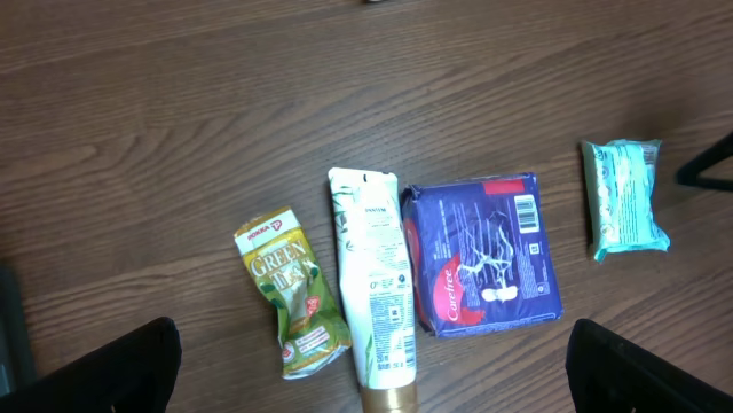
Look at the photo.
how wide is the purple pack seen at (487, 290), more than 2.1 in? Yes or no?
yes

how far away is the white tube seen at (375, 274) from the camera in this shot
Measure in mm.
approximately 317 mm

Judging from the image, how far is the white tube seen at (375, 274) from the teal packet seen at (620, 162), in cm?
approximately 27.1 cm

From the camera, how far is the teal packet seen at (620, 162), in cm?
approximately 36.8 cm

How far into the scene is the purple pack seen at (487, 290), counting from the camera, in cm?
approximately 30.7 cm

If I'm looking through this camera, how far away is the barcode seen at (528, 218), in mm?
approximately 319 mm

